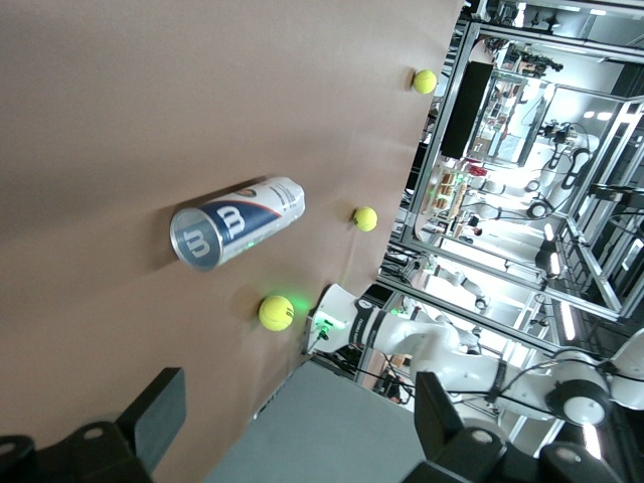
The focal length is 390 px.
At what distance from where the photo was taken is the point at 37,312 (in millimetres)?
338

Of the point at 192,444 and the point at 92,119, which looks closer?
the point at 92,119

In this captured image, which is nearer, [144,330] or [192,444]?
[144,330]

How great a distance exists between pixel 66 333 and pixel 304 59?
1.563ft

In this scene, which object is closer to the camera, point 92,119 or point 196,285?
point 92,119

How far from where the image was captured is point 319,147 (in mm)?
746

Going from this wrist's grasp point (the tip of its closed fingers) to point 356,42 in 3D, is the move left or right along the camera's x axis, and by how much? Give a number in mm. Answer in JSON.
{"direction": "right", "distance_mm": 70}

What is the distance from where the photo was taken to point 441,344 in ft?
3.325

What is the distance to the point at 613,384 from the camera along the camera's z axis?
87.0 centimetres

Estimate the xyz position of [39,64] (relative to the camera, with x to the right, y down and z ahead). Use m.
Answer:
(-0.202, -0.128, 0.274)

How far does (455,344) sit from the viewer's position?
3.403 feet

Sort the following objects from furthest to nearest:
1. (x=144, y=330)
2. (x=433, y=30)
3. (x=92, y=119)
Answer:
(x=433, y=30), (x=144, y=330), (x=92, y=119)

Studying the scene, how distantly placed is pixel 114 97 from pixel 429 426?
35.1cm

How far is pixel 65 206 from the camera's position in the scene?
32.8cm

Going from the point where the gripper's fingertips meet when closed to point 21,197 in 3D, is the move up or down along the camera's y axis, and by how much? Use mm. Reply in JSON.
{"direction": "up", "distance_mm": 99}

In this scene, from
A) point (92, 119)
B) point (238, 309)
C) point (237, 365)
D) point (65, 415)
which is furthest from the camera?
point (237, 365)

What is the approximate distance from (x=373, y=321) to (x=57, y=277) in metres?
0.829

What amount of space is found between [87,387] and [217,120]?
1.096 feet

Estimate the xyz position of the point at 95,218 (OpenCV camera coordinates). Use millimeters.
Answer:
(-212, -25, 357)

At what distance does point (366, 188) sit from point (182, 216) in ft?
2.495

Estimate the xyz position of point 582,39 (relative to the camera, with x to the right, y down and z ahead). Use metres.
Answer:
(1.159, -0.930, 1.745)

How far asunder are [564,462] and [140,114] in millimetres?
394

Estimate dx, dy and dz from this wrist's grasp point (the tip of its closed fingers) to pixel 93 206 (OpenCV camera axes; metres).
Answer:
(-0.201, -0.098, 0.188)

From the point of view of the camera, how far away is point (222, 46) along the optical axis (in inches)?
16.72

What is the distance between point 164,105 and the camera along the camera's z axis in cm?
38.2

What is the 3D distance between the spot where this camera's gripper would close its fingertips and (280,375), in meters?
0.915

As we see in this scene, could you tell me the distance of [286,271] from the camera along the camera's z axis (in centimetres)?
81.2
